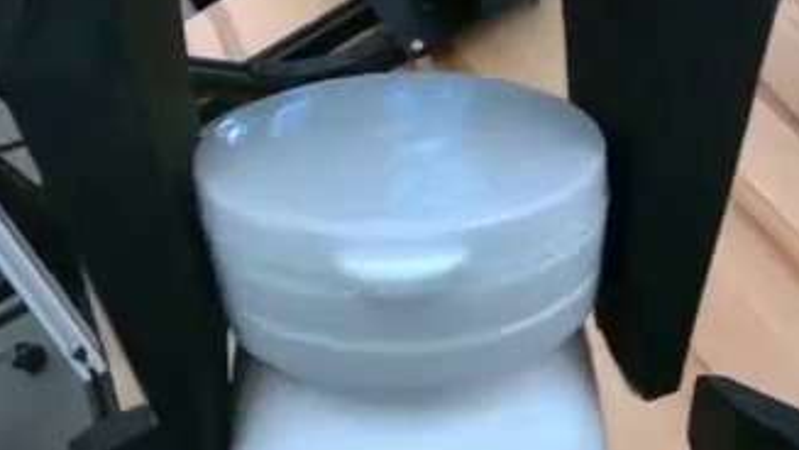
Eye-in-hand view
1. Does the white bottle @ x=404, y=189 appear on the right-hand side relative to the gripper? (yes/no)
no
